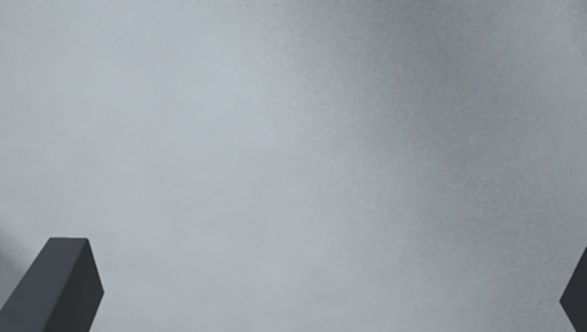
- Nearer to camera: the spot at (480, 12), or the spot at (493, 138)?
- the spot at (480, 12)
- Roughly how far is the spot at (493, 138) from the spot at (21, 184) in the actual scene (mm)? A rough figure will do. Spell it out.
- one hundred seventy-nine millimetres
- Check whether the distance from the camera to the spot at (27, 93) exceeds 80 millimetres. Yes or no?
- yes
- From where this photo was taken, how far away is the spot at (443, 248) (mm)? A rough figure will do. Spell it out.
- two hundred nineteen millimetres
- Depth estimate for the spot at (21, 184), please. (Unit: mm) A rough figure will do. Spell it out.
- one hundred eighty-three millimetres
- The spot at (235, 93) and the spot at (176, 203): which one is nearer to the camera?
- the spot at (235, 93)
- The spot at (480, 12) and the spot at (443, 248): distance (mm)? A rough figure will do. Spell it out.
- one hundred six millimetres
